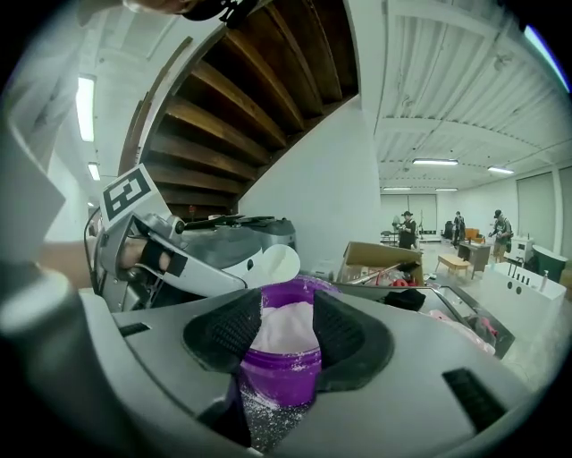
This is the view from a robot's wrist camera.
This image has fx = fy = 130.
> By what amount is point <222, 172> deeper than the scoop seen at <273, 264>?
Point <222, 172> is more remote from the camera than the scoop seen at <273, 264> by 1.14 meters.
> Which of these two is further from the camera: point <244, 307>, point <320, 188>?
Of point <244, 307> and point <320, 188>, the one farther from the camera is point <320, 188>.
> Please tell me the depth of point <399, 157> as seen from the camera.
The depth at point <399, 157> is 2.64 meters.
